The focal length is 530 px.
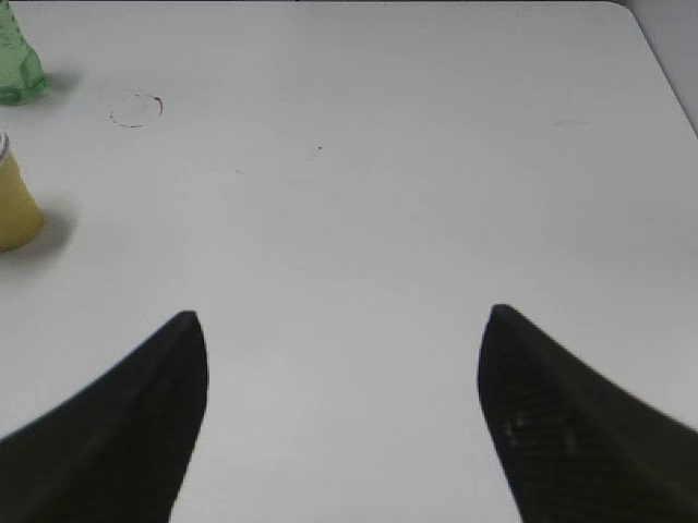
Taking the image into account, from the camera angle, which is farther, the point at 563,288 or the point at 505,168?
the point at 505,168

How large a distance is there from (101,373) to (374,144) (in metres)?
0.29

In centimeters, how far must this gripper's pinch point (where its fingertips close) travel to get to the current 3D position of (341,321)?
25.6

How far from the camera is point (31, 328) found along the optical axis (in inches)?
14.94

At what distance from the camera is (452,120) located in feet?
1.65

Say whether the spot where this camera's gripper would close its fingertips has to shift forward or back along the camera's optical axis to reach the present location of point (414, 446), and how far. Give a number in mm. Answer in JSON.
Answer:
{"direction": "forward", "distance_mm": 201}

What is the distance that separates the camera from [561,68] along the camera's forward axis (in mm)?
547

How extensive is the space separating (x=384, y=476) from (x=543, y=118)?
1.157 ft

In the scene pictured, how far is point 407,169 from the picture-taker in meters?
0.47

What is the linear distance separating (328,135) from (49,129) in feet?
0.87

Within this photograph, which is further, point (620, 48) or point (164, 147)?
point (620, 48)

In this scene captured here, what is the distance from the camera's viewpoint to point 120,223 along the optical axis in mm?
437

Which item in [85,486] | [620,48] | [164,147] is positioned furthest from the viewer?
[620,48]

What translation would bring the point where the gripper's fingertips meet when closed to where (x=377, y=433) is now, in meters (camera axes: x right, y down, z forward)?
(0.017, 0.091, 0.206)

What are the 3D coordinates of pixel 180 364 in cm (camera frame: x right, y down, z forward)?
(-3.2, 2.3, 10.1)

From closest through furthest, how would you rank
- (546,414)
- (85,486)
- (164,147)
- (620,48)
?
(85,486)
(546,414)
(164,147)
(620,48)

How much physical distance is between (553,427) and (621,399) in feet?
0.04

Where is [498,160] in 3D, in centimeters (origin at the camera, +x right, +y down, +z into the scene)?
(12.9, -7.1, 46.9)

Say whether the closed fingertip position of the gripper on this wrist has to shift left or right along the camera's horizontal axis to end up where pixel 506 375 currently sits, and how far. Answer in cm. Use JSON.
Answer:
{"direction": "right", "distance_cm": 3.2}

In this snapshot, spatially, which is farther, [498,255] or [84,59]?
[84,59]

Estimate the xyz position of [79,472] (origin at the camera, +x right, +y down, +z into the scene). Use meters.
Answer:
(-0.032, 0.028, 0.064)

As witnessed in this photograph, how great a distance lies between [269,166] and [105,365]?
0.21m

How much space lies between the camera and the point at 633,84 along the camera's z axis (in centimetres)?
52.7

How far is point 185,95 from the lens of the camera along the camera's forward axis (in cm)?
53.9

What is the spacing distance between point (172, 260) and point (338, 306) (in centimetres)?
13.5

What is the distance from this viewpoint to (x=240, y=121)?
512 mm

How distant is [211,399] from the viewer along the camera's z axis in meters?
0.34
